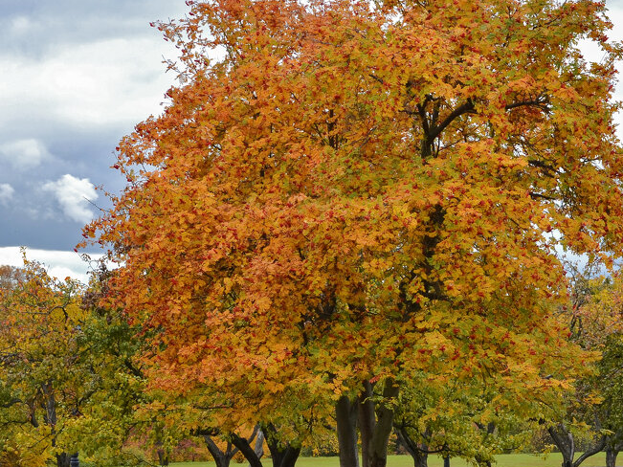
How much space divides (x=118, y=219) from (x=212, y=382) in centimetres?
428

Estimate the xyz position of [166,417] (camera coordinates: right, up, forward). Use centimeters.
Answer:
(-294, -374, 1922)

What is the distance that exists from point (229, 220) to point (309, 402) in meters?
3.29

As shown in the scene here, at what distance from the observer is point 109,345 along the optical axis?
2132 cm

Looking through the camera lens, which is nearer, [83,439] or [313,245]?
[313,245]

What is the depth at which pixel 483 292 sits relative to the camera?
12365 millimetres

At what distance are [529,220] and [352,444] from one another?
18.8 ft

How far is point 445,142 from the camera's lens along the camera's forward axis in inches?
640

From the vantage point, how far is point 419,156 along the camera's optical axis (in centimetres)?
1404

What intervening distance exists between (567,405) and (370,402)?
1197cm

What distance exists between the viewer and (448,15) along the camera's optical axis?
1451 cm

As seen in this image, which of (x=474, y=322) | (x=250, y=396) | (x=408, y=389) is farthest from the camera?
(x=408, y=389)

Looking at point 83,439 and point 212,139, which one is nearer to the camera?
point 212,139

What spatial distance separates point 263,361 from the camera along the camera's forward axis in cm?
1282

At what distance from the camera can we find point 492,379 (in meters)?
13.8

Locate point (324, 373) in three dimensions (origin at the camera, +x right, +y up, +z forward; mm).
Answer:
(184, -1949, 13254)

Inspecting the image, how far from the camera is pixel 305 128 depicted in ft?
50.0

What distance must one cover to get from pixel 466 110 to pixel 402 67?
7.75 ft

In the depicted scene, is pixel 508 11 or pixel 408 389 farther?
pixel 408 389

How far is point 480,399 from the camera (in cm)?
2084

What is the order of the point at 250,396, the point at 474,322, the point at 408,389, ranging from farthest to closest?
1. the point at 408,389
2. the point at 250,396
3. the point at 474,322

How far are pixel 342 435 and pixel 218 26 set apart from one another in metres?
8.10

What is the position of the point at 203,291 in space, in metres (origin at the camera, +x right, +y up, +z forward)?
(-1.78, -0.95, 15.63)
